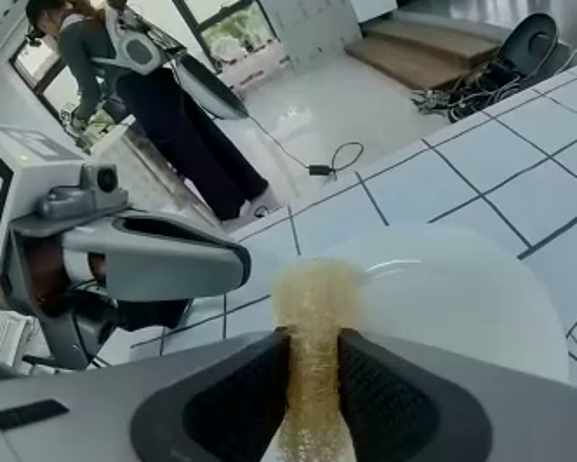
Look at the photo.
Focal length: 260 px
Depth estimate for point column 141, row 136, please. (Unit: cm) 115.5 centimeters.
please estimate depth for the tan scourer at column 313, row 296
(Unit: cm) 10.5 centimeters.
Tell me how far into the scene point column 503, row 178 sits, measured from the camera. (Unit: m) 0.147 meters.
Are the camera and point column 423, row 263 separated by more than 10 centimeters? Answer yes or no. Yes.
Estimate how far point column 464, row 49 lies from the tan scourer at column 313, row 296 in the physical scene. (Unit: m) 2.006 meters.
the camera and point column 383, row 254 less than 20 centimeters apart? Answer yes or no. Yes.
